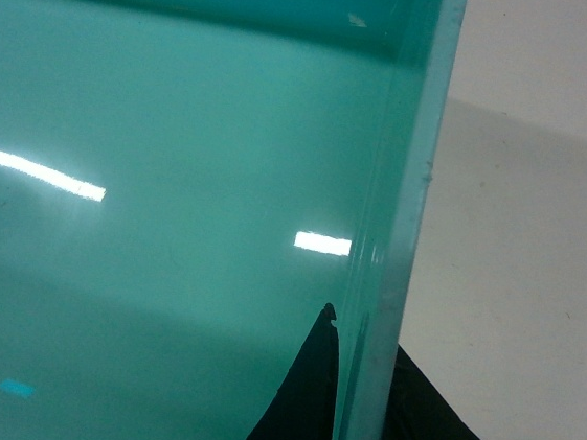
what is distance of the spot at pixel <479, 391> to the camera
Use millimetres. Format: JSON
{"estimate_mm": 166}

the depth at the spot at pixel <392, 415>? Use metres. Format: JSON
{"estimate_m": 0.069}

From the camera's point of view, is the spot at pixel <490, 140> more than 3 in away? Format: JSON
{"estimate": true}

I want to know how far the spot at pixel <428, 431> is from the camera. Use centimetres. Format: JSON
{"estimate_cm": 6.4}

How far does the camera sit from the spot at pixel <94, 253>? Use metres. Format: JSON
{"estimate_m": 0.180}

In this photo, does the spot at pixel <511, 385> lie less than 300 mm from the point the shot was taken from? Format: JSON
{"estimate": true}

